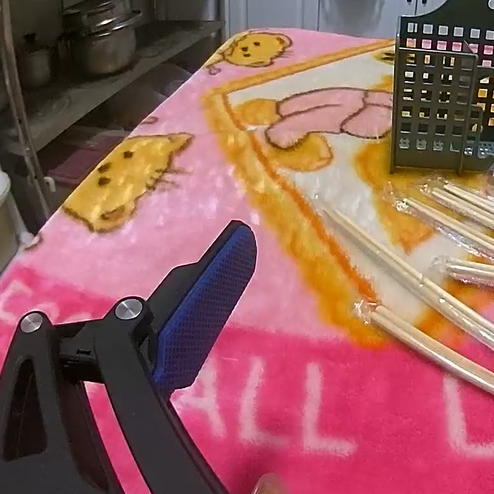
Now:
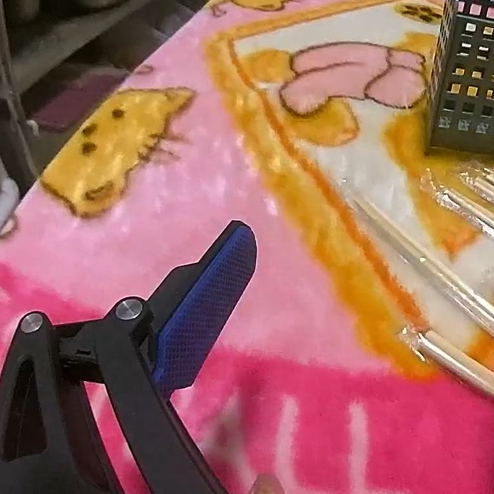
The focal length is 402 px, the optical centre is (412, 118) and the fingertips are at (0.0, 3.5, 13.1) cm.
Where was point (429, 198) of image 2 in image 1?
[390, 206]
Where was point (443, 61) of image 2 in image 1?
[395, 90]
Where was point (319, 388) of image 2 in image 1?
[282, 352]
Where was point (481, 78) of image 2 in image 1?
[430, 100]
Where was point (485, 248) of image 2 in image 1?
[438, 243]
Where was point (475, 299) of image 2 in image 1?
[423, 282]
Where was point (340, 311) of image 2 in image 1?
[305, 294]
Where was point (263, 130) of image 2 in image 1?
[250, 161]
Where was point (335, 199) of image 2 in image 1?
[308, 210]
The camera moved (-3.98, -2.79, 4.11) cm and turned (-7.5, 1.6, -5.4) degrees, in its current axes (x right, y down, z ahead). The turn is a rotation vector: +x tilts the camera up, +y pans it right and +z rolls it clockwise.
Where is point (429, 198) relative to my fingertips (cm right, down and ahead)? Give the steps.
In image 1: (390, 206)
Lens distortion: small
Corrected for the turn = (390, 206) rotated by (7.5, -1.6, 5.4) degrees = (374, 149)
Shift in x = 374 − 429 = -55 px
Pixels from centre = 374 − 412 = -38 px
Depth = (focal length × move right − pixels from centre × move ahead) / shift = (402 × (-3.98) − (-38) × 4.11) / (-55) = (-1599.96 − (-156.18)) / (-55) = -1443.78 / (-55) = 26.3 cm
Right of the camera = (x − centre x) × depth / focal length = (429 − 412) × 26.3 / 402 = 1.1 cm
Down from the camera = (y − centre y) × depth / focal length = (198 − 118) × 26.3 / 402 = 5.2 cm
From the fingertips = (right, down, depth) − fingertips = (1.1, 5.2, 26.3) − (0.0, 3.5, 13.1) = (1.1, 1.7, 13.2) cm
Between the fingers? no
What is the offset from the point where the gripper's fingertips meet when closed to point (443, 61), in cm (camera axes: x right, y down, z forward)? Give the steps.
In image 1: (395, 90)
Lens distortion: small
Corrected for the turn = (395, 90) rotated by (7.5, -1.6, 5.4) degrees = (389, 34)
Shift in x = 389 − 443 = -54 px
Pixels from centre = 389 − 412 = -23 px
Depth = (focal length × move right − pixels from centre × move ahead) / shift = (402 × (-3.98) − (-23) × 4.11) / (-54) = (-1599.96 − (-94.53)) / (-54) = -1505.43 / (-54) = 27.9 cm
Right of the camera = (x − centre x) × depth / focal length = (443 − 412) × 27.9 / 402 = 2.2 cm
Down from the camera = (y − centre y) × depth / focal length = (61 − 118) × 27.9 / 402 = -4.0 cm
From the fingertips = (right, down, depth) − fingertips = (2.2, -4.0, 27.9) − (0.0, 3.5, 13.1) = (2.2, -7.5, 14.8) cm
Between the fingers? no
